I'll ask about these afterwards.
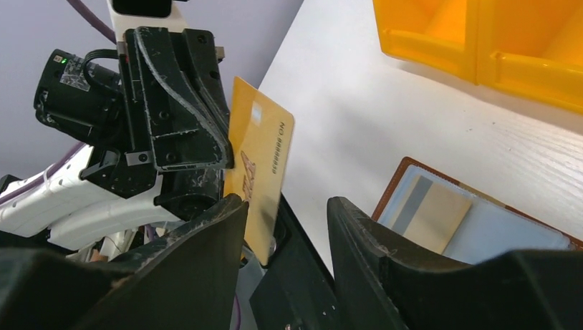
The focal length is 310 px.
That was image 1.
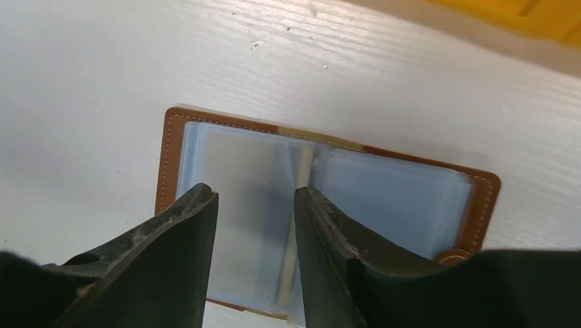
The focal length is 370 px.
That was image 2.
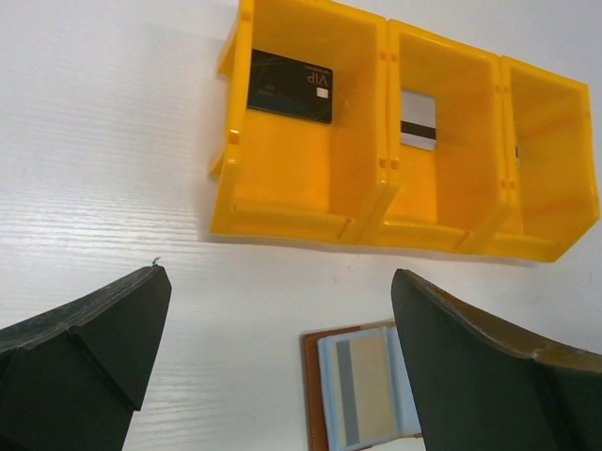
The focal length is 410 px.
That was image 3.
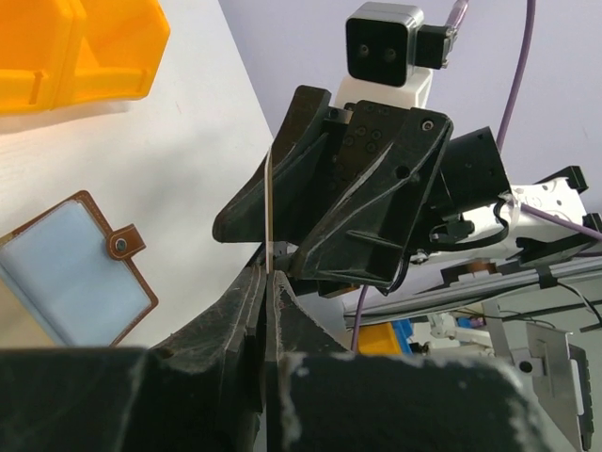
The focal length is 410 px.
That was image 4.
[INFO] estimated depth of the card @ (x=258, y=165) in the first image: 6.0 inches.
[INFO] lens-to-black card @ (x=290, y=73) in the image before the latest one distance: 14.2 inches.
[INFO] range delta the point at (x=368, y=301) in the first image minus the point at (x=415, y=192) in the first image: -7.8 inches.
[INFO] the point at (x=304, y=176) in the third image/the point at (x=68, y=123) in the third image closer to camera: The point at (x=68, y=123) in the third image.
